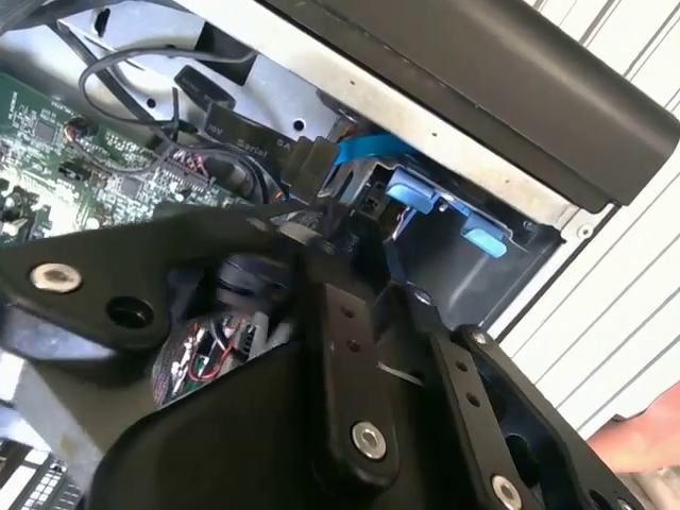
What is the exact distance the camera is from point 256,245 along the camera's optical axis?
4.12 inches

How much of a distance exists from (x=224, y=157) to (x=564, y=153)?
20.5 centimetres

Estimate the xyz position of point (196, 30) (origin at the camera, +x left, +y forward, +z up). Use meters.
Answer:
(0.059, 0.172, 0.092)

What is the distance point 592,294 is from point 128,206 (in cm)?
36.2

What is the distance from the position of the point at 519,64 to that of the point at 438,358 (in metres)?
0.083

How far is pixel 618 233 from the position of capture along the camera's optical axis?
0.317m

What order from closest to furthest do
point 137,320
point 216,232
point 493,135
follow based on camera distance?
point 137,320
point 216,232
point 493,135

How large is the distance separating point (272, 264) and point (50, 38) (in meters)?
0.258

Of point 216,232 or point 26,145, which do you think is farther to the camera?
point 26,145

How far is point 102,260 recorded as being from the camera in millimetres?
76

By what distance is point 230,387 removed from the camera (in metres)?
0.072

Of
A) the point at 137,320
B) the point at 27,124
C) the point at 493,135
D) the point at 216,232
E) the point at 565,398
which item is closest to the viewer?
the point at 137,320

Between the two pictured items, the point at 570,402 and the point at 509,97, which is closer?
the point at 509,97

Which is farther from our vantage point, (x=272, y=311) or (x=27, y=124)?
(x=27, y=124)

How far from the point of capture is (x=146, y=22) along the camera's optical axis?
171mm

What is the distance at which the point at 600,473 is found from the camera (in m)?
0.085

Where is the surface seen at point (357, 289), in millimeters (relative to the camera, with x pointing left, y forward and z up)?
(-5, 105, -9)

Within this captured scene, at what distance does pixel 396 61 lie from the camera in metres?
0.115

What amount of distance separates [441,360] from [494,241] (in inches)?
2.63

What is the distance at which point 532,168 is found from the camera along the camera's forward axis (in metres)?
0.127

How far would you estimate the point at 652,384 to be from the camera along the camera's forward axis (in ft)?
1.263

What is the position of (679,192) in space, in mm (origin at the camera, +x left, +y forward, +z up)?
(-248, 302, 44)
